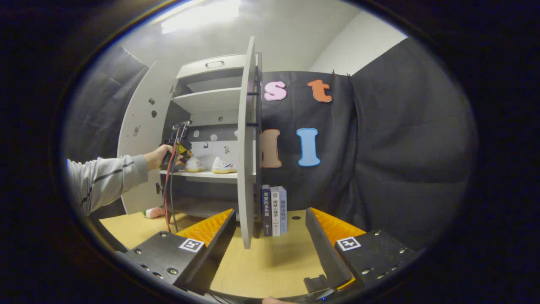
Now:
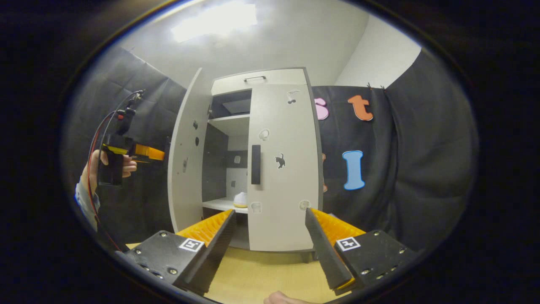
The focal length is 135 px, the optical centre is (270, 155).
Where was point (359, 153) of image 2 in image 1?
[314, 130]
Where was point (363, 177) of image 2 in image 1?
[319, 154]
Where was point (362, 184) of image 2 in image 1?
[317, 161]
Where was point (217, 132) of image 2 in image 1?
[179, 109]
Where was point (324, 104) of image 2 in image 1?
[283, 87]
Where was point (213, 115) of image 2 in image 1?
[176, 94]
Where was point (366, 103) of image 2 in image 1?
[326, 86]
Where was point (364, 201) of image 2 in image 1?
[321, 179]
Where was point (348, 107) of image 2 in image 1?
[307, 90]
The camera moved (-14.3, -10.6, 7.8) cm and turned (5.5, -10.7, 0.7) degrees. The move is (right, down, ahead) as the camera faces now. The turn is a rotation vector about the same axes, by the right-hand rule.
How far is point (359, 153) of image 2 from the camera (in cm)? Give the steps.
Same point in image 1: (314, 130)
Lens distortion: too large to triangulate
Estimated depth ≈ 85.1 cm
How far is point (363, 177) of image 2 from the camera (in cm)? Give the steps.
Same point in image 1: (319, 154)
Lens distortion: too large to triangulate
Estimated depth ≈ 81.6 cm
